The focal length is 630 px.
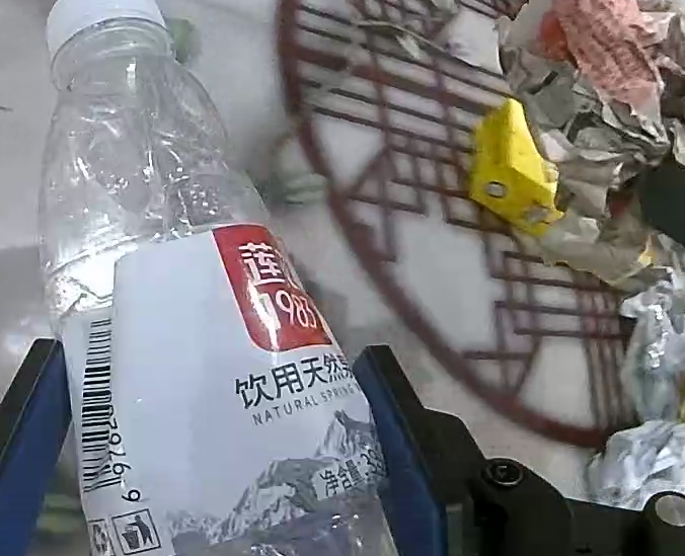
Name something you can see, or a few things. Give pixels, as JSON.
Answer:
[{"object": "empty clear plastic water bottle", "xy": [189, 333]}]

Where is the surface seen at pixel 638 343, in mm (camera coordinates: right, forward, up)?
(197, 377, -48)

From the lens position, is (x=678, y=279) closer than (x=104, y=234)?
No

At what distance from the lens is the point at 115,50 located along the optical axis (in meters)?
0.134

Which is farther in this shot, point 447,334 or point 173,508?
point 447,334

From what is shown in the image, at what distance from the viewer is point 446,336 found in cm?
30.4

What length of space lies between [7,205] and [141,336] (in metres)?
0.153

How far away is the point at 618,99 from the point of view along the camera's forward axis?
15.0 cm

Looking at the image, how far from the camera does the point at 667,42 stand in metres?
0.147

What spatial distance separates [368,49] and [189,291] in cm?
28.9

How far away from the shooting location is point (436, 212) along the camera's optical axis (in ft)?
1.086

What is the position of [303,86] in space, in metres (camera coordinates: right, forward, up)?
(-0.019, 0.314, 0.100)

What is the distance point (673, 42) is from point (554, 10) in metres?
0.037

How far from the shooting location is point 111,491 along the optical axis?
9.1 cm

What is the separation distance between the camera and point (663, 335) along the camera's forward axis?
14.02 inches

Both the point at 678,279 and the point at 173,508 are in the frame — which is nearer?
the point at 173,508

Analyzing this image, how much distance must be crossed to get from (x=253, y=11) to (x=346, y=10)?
0.224ft

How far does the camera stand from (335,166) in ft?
1.003
